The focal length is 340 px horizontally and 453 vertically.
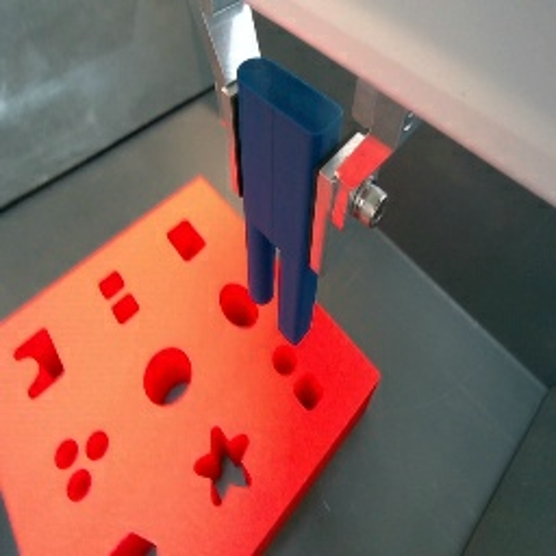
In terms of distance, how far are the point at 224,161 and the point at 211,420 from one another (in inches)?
10.81

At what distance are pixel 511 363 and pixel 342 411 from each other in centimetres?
18.4

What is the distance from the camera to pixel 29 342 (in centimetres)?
26.6

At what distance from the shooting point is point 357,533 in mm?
248

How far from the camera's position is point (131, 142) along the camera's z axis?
1.498 feet

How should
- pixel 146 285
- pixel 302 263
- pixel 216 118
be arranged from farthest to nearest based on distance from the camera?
pixel 216 118 → pixel 146 285 → pixel 302 263

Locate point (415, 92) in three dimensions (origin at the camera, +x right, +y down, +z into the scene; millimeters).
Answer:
(31, -29, 71)

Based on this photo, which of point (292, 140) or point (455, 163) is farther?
point (455, 163)

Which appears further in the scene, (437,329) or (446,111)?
(437,329)

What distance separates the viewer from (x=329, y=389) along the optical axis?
246 mm

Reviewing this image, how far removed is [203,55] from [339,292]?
349 mm

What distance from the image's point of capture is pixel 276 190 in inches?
5.12

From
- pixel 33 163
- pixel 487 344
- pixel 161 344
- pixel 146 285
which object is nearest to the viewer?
pixel 161 344

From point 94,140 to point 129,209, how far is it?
105mm

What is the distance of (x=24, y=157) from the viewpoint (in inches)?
15.94

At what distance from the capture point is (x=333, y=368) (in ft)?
0.832

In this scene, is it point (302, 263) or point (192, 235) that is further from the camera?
point (192, 235)

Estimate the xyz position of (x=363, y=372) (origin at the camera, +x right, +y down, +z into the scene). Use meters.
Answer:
(0.069, 0.053, 0.252)

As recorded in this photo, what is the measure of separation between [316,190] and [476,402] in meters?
0.259

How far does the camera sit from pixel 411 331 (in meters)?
0.323

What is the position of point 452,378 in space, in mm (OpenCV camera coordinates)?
(163, 68, 301)

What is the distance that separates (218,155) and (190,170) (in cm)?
4.0

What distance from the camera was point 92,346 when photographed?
26.2 cm
